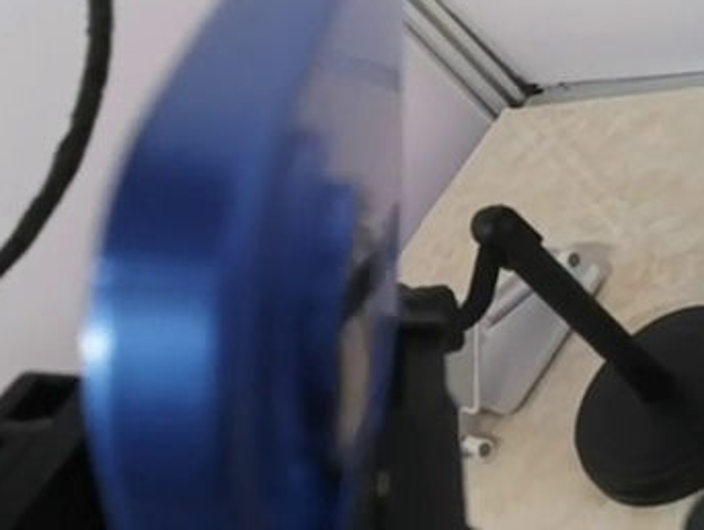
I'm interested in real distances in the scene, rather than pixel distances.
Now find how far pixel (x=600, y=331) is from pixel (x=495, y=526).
141 millimeters
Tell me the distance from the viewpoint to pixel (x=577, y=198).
722 millimeters
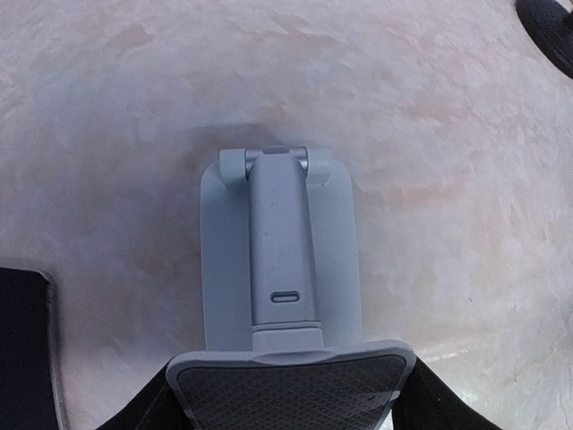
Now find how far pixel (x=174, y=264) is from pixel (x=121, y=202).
47 millimeters
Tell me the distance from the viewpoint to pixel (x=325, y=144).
167 millimeters
